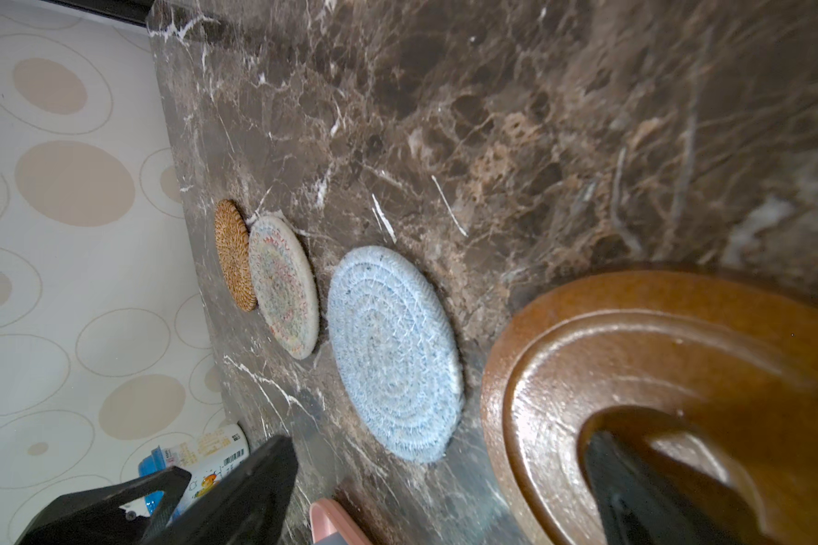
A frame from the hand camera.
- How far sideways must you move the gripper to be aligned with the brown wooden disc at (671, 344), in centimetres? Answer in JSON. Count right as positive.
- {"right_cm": 6}
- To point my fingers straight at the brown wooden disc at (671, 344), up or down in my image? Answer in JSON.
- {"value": "up"}
